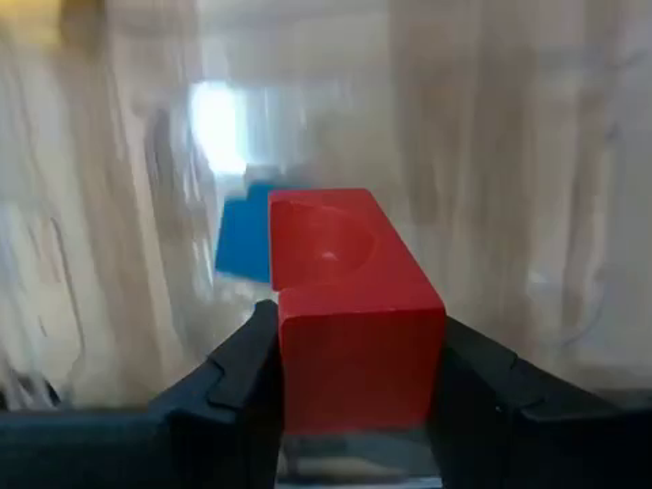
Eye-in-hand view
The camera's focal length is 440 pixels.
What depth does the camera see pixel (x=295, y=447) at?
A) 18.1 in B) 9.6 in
B) 9.6 in
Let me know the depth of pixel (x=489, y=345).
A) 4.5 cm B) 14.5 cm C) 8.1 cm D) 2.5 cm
C) 8.1 cm
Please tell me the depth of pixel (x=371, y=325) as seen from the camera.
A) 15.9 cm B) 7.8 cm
B) 7.8 cm
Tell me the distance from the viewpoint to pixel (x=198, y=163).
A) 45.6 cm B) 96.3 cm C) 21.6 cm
C) 21.6 cm
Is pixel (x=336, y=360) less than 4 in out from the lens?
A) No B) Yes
B) Yes
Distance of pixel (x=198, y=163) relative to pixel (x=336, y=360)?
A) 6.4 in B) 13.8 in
A) 6.4 in
